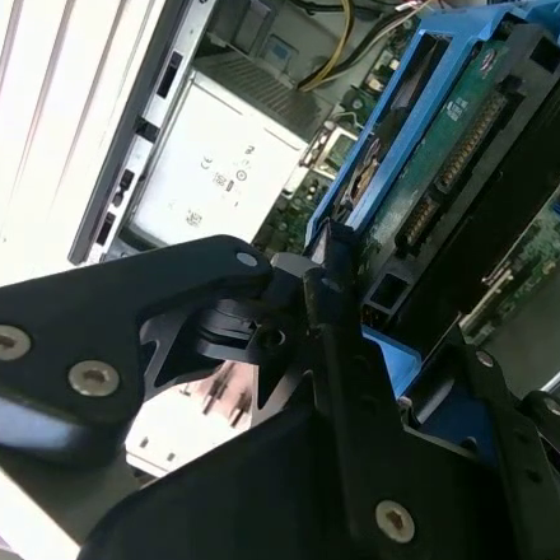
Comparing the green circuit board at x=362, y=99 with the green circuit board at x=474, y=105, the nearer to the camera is the green circuit board at x=474, y=105.
